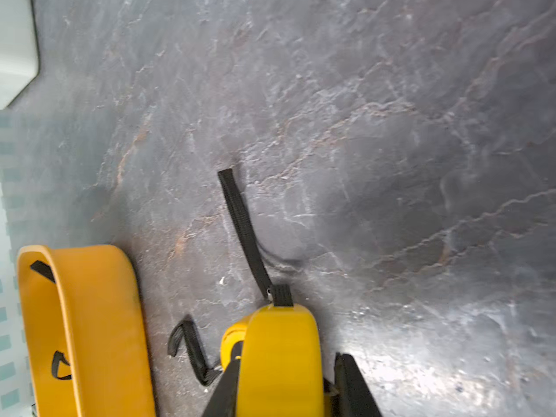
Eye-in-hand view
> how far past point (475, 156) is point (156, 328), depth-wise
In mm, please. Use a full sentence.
Relative to point (475, 156), point (156, 328) is further back by 174 millimeters.
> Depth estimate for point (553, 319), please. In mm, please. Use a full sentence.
The depth at point (553, 319) is 100 millimeters.
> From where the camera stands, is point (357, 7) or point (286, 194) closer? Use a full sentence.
From the camera's viewpoint, the closer of point (357, 7) and point (286, 194) is point (357, 7).
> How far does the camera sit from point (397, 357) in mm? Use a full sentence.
The depth at point (397, 357) is 137 millimeters.
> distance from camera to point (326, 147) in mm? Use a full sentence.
In this image, the depth of point (326, 147) is roughly 152 millimeters.
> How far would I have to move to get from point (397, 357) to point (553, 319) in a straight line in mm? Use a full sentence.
From point (397, 357) to point (553, 319) it is 62 millimeters.
